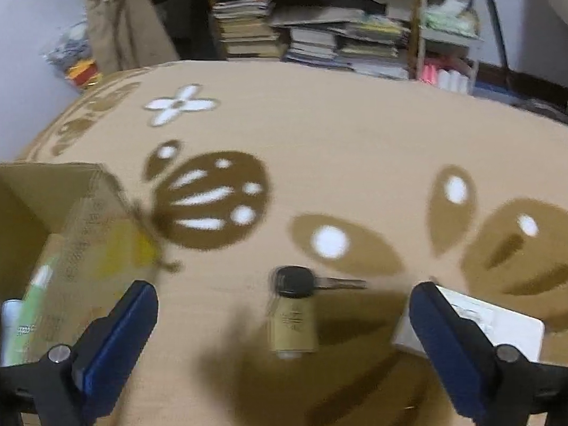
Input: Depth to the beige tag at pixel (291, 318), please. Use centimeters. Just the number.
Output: 21.5
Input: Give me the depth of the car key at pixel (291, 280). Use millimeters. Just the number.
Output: 227
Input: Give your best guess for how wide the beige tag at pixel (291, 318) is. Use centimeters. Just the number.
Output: 3.2
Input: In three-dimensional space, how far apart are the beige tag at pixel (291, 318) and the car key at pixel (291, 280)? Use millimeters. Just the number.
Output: 28
